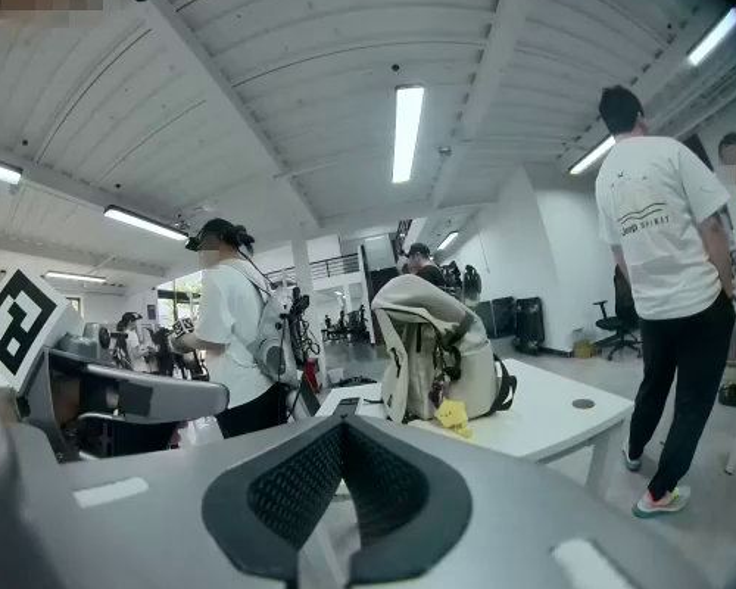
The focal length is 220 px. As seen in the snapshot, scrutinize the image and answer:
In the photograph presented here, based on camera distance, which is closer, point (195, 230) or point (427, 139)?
point (427, 139)

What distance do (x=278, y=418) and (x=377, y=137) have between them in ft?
8.598

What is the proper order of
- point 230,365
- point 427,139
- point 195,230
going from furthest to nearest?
point 195,230 → point 427,139 → point 230,365

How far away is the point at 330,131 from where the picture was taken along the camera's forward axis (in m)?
1.919

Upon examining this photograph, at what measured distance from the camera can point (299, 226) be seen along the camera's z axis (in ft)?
11.823

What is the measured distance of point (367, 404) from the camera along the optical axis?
669 millimetres

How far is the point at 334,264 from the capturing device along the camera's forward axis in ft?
14.398

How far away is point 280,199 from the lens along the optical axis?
2820mm

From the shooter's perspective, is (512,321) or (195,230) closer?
(195,230)

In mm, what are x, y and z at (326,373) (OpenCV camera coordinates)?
(-640, 1221, 3255)

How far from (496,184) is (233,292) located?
415.4 centimetres

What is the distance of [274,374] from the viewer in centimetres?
78.5

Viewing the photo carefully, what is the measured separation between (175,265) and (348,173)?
12.761 feet

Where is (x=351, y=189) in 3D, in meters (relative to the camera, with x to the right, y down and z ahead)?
(-0.225, -1.517, 3.036)

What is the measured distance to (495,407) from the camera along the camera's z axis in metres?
0.448

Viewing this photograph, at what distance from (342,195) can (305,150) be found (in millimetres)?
1081

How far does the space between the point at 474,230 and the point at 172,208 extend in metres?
5.289

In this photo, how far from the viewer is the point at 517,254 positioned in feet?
11.027

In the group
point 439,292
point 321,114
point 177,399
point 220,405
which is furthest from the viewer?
point 321,114

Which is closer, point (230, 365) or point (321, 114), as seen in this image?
point (230, 365)

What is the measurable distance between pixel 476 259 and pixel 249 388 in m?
4.908

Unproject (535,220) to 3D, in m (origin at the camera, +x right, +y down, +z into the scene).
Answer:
(2.451, -1.102, 2.815)

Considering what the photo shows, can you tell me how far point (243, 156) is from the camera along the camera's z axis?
188.2 centimetres
